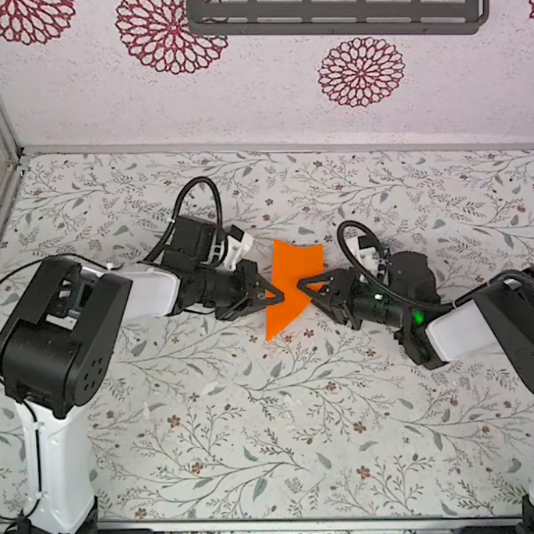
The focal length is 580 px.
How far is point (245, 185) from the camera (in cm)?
118.2
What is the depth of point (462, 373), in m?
0.923
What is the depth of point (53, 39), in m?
1.075
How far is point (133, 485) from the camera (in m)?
0.819
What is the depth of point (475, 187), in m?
1.183
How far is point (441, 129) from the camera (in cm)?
127.0
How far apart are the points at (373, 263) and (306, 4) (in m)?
0.439
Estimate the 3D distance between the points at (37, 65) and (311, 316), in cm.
70.4
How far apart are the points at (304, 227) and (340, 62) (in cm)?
33.0
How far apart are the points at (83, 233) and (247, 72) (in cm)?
44.3
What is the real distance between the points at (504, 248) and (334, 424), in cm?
47.2
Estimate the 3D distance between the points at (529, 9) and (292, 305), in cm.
67.8
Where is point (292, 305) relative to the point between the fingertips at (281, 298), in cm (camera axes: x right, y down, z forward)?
1.8, 1.0, -1.1
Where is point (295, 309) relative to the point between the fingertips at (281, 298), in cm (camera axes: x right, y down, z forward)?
2.3, 1.7, -1.1
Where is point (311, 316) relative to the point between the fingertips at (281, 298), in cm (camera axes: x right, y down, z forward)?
5.0, 3.3, 1.1
